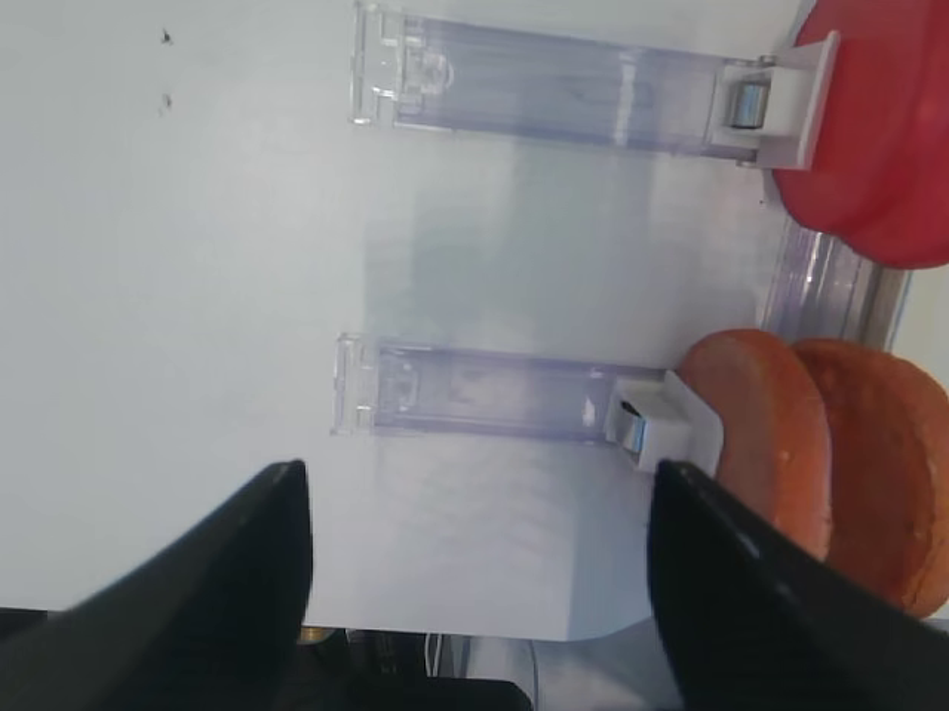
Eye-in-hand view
Which side of the fingers is the bun halves on, and how far over?
A: 94 mm to the left
B: 94 mm to the right
B
would 95 mm of forward travel leave the gripper short of the bun halves
A: Yes
B: No
B
